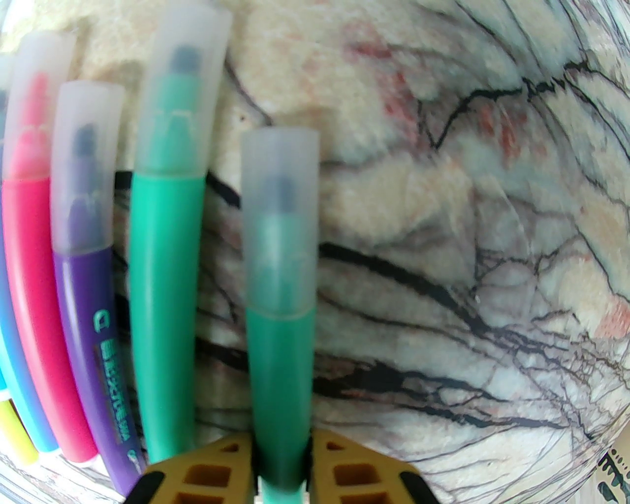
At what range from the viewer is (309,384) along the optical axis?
71 millimetres

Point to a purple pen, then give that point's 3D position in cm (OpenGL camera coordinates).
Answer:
[86, 304], at (-4.4, -1.1, -6.3)

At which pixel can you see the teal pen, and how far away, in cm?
(279, 374), 6.7 cm

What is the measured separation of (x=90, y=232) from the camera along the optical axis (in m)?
0.061

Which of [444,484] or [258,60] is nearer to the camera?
[258,60]

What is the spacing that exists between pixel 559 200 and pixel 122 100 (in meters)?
0.123

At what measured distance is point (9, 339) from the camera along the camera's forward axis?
0.214 feet

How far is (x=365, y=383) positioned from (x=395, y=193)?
52 millimetres

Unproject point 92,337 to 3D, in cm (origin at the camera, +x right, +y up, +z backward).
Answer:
(-4.4, -1.9, -6.5)

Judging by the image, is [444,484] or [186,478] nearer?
[186,478]

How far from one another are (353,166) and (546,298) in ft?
0.270

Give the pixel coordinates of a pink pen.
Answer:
(24, 256)

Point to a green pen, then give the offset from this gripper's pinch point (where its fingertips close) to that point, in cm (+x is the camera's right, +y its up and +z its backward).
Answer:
[167, 304], offset (-2.6, 3.9, 2.6)

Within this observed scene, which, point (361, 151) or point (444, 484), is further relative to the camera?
point (444, 484)

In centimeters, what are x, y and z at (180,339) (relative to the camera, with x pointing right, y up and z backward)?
(-2.2, -1.8, -6.8)

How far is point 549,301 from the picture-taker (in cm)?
8.3

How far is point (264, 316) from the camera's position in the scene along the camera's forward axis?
64mm

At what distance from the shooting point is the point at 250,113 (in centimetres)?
6.5

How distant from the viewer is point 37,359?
65 millimetres

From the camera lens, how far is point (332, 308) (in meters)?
0.079

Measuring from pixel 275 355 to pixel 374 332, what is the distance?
0.097 feet
